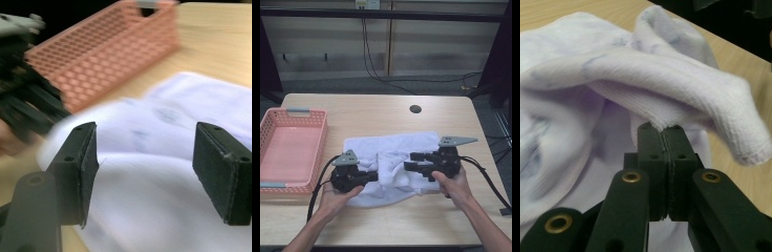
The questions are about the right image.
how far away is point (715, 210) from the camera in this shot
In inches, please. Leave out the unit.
2.3
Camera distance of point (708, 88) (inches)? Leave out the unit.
3.9
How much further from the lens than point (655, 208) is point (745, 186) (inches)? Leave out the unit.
5.0
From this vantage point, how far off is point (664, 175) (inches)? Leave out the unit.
3.2
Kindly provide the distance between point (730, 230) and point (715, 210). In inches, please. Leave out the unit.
0.3
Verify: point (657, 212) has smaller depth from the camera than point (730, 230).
Nope
